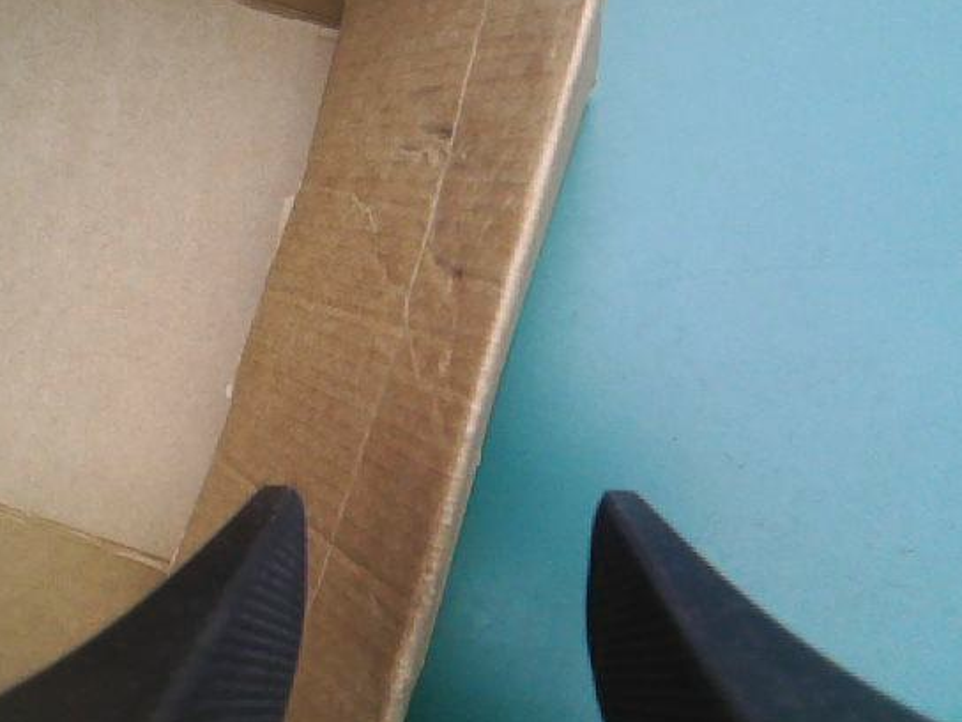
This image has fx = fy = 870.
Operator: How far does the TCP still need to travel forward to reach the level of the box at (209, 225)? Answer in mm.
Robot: 165 mm
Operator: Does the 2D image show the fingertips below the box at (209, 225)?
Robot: yes
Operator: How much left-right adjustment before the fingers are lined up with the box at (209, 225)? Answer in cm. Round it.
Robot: left 7 cm
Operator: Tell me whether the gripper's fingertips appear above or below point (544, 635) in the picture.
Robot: above
